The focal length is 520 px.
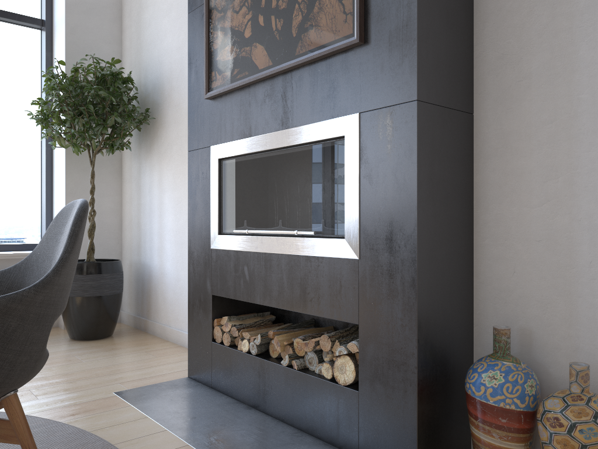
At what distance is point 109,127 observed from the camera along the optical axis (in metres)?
3.82

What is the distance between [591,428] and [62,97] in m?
3.48

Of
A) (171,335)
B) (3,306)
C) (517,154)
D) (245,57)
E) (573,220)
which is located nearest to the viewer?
(3,306)

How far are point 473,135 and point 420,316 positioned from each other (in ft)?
2.21

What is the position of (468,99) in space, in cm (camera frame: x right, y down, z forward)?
(59, -43, 180)

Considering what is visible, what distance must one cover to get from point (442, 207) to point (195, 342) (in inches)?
61.7

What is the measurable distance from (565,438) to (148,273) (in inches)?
124

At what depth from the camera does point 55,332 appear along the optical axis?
3909mm

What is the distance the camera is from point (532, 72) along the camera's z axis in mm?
1659

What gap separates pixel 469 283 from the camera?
5.93 ft

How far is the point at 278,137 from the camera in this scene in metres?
2.15

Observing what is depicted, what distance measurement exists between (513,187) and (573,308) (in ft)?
1.38

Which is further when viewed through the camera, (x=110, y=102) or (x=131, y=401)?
(x=110, y=102)

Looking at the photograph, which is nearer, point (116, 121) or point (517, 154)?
point (517, 154)

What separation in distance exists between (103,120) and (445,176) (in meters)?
2.94

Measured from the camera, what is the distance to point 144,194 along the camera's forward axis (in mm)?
3969

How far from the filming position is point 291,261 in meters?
2.09

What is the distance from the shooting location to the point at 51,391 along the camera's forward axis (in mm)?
2530

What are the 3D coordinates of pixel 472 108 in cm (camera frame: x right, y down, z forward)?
(61, -41, 182)

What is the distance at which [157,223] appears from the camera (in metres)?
3.79

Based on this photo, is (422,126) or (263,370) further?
(263,370)

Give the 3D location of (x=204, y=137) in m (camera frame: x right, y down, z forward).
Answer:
(-0.48, -0.44, 2.63)

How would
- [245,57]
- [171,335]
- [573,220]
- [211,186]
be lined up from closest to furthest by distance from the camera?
[573,220]
[245,57]
[211,186]
[171,335]
